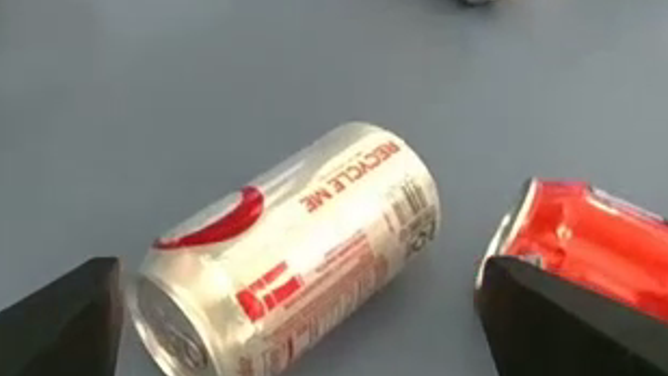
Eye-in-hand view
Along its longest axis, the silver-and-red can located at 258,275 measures 5.0 in.
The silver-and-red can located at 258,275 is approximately 2.4 in in width.
